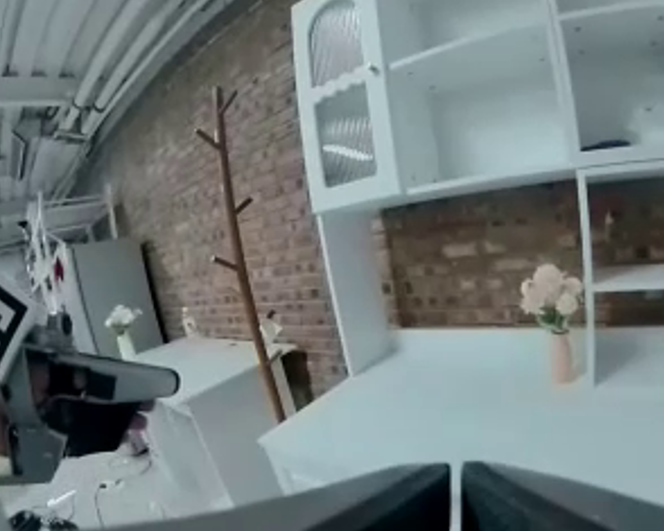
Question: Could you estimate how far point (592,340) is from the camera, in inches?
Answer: 22.3 inches.

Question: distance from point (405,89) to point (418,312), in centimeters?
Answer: 74.9 centimeters.

